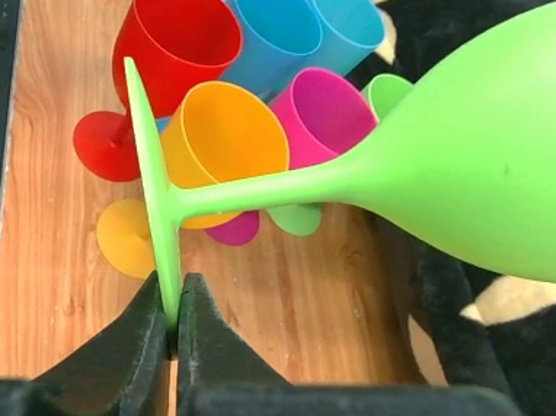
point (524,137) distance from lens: 132 mm
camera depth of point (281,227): 581 mm
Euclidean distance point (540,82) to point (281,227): 454 mm
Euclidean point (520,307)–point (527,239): 342 mm
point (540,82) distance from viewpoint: 133 mm
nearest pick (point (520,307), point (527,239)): Point (527,239)
